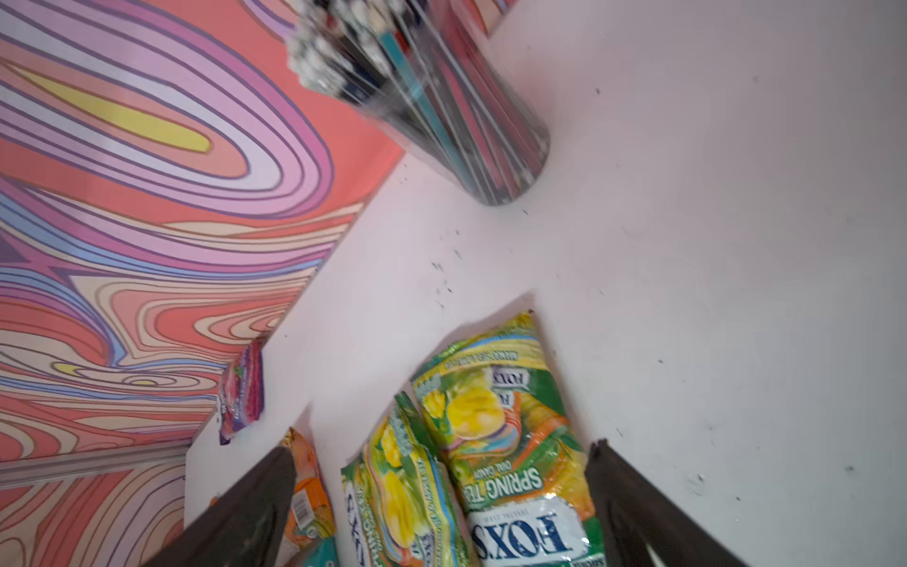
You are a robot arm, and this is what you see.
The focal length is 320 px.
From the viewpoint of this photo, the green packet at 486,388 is 23cm away.
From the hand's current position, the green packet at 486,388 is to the right.
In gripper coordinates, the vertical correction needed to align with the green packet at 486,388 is 8cm down.
